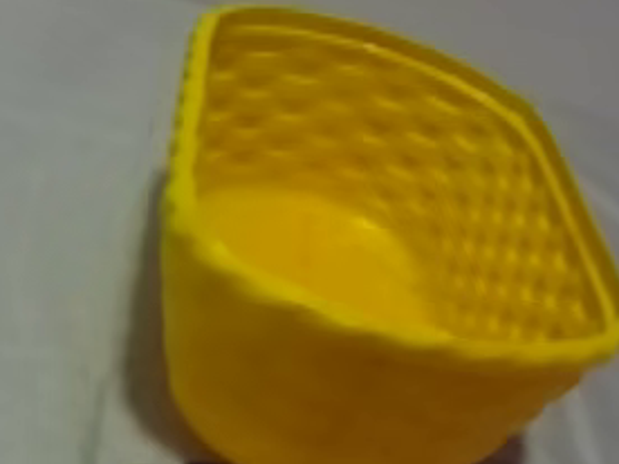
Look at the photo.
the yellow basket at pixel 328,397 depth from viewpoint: 28 cm
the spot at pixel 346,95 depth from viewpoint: 45 cm
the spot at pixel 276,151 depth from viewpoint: 46 cm
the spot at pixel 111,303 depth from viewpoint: 38 cm
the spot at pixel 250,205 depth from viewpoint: 46 cm
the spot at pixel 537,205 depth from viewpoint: 41 cm
